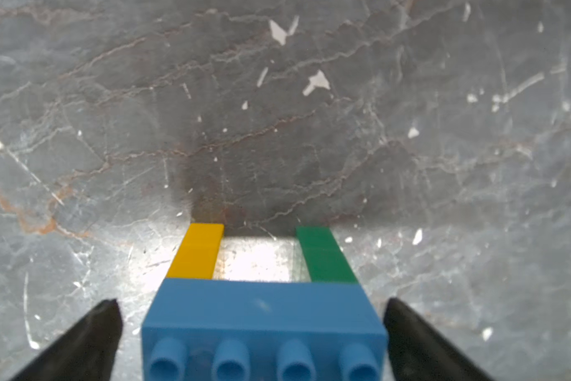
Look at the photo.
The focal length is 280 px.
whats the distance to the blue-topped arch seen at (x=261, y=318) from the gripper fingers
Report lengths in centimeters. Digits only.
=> 2.3
